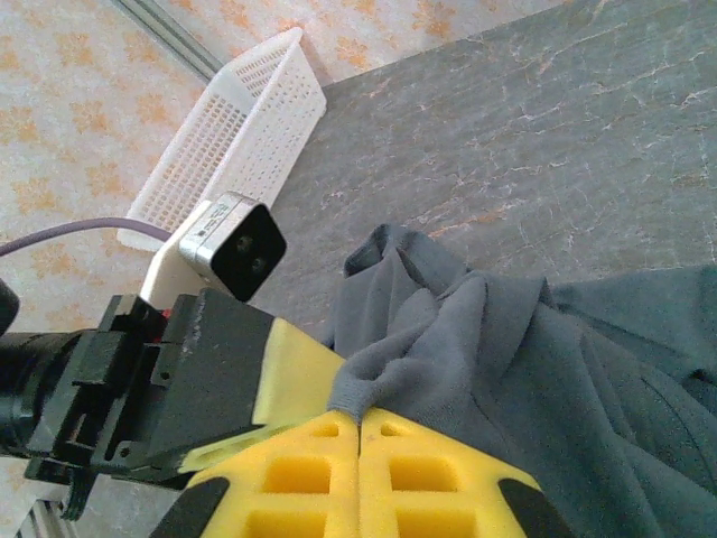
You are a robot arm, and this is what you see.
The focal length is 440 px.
<question>Compare the depth of point (124, 364) and point (408, 224); which is closer to the camera?</question>
<answer>point (124, 364)</answer>
<question>Estimate the distance that separates point (541, 47) and point (124, 364). No need to be exact.</question>
<answer>44 cm</answer>
<question>how far behind point (253, 328), depth-wise, is point (521, 109)? No need to be exact.</question>
<answer>25 cm</answer>
<question>Depth of point (289, 263) from the viewer? No need to be exact.</question>
<answer>52 cm</answer>
<question>Distance, point (253, 328) to point (408, 224)? No need to be exact.</question>
<answer>29 cm</answer>
<question>Can you estimate how far point (530, 148) is from point (521, 109)? No need to be exact.</question>
<answer>5 cm</answer>
<question>Tell me how far into the scene point (530, 148) sits, measured from the camera. No need to be exact.</question>
<answer>37 cm</answer>
<question>Could you check if point (541, 47) is closer to the camera than 100 cm? Write 1 for yes and 0 for no.</question>
<answer>1</answer>
